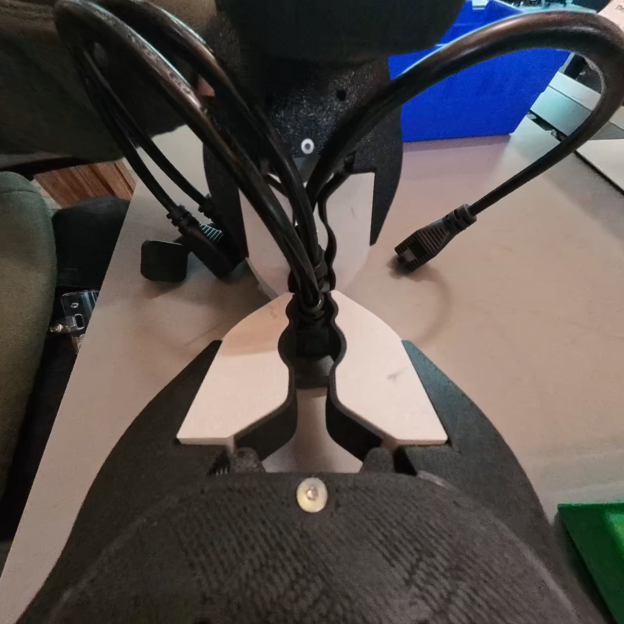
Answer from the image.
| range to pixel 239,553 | 1.7 inches |
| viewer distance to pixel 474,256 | 10.1 inches |
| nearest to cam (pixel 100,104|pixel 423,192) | pixel 100,104 |
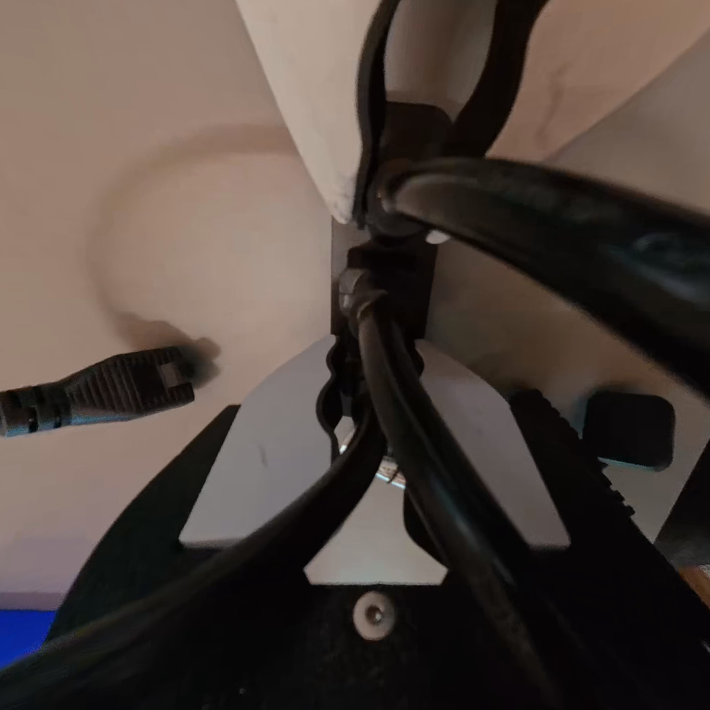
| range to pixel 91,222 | 6.3 inches |
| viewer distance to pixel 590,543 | 2.3 inches |
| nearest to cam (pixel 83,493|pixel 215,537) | pixel 215,537 |
